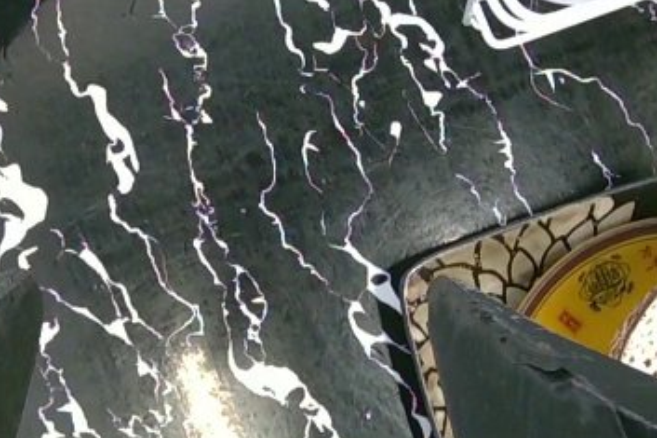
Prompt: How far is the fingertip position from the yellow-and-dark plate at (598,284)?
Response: 19.9 cm

